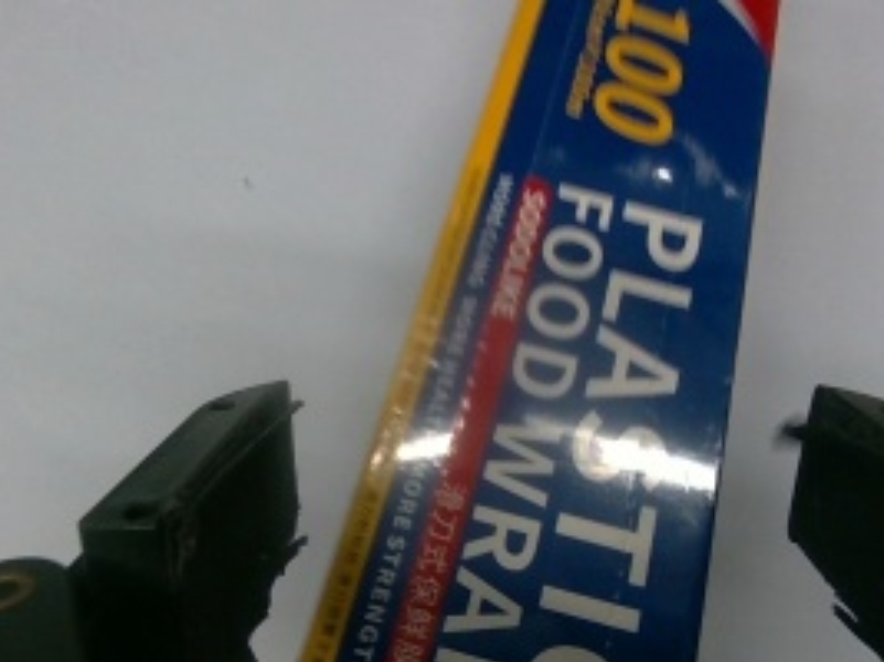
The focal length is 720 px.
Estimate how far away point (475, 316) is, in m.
0.119
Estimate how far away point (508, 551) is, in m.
0.104
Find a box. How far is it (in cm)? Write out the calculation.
Position in the image: (567, 461)
Endpoints: (396, 380), (728, 425)
Span in pixels = sqrt((728 - 396)^2 + (425 - 380)^2) = 335 px
True span ≈ 5.3 cm
Distance from the camera = focal length * true span / span in pixels = 720 * 5.3 / 335 = 11.4 cm
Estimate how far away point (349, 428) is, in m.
0.169
